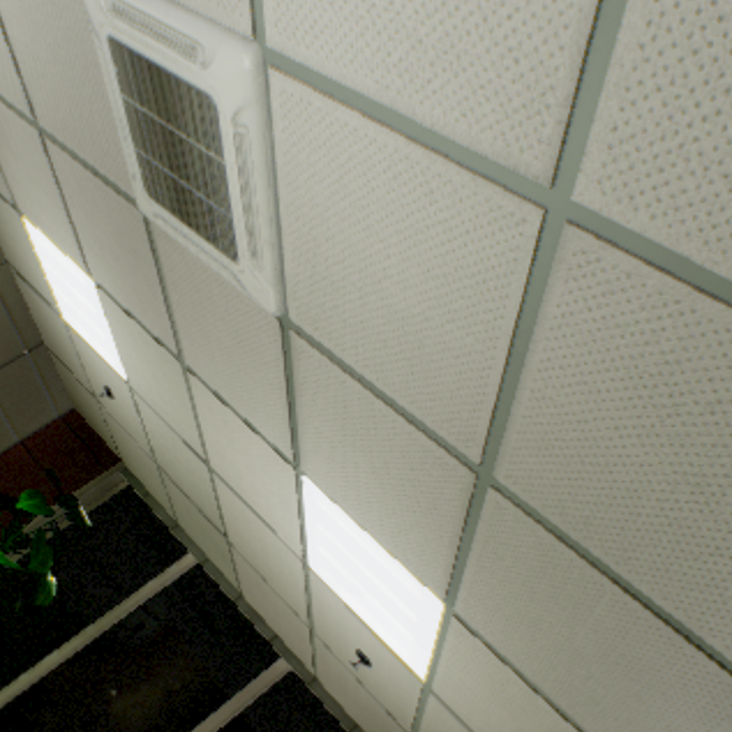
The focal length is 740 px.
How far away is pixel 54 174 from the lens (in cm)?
410

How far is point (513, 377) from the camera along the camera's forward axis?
2.11 metres

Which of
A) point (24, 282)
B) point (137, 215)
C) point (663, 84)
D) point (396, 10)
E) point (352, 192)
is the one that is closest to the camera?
point (663, 84)

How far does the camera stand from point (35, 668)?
5845 mm

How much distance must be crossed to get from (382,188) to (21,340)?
578 cm

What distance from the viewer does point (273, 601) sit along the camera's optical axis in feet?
18.1

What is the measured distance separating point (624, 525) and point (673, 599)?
0.24 m

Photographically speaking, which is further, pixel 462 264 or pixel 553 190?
pixel 462 264

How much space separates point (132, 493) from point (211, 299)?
452 cm

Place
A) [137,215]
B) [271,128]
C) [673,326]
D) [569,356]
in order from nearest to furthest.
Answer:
[673,326] → [569,356] → [271,128] → [137,215]

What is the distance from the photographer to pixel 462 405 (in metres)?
2.32

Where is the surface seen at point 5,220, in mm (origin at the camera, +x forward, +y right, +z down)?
(5512, -2764, -1098)

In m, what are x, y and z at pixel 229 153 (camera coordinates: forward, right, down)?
(2.47, -0.46, -0.67)

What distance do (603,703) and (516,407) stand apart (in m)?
1.23

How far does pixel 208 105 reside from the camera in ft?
7.94

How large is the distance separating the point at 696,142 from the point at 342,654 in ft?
13.6

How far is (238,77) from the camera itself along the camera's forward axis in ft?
7.38

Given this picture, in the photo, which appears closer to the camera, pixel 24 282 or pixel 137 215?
pixel 137 215

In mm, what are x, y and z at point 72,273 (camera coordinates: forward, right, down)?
(4872, -1987, -610)

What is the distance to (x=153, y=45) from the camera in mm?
2483

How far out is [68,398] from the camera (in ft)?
24.9

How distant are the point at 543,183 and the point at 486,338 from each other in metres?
0.49

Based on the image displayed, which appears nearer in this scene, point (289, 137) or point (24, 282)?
point (289, 137)
